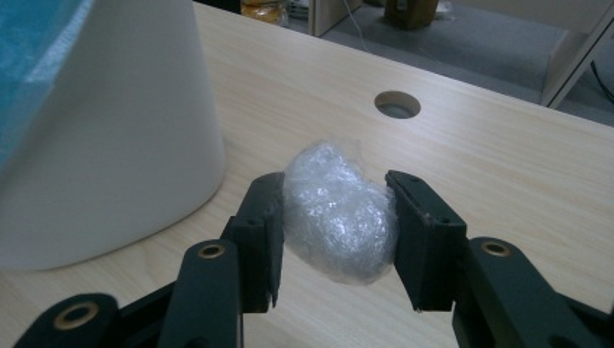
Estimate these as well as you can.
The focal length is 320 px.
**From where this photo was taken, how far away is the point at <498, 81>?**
About 56.8 in.

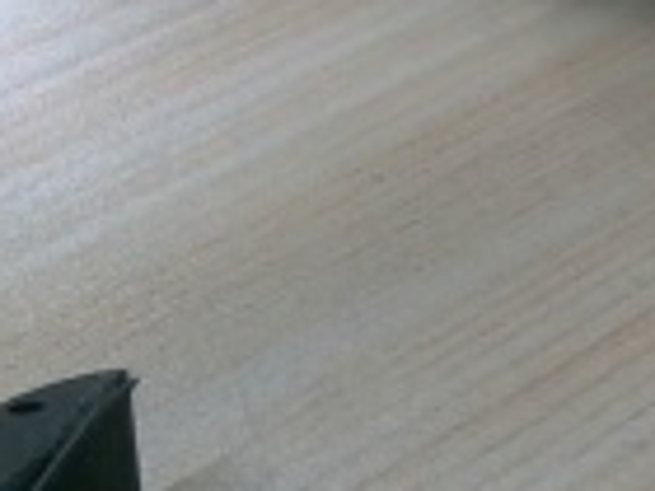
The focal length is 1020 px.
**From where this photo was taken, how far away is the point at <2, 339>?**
About 4.8 in.

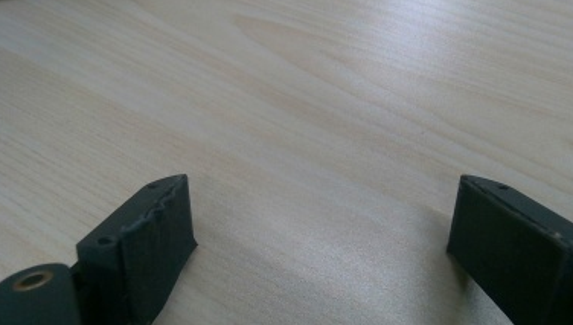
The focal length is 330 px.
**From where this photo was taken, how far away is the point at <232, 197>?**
About 4.4 in.

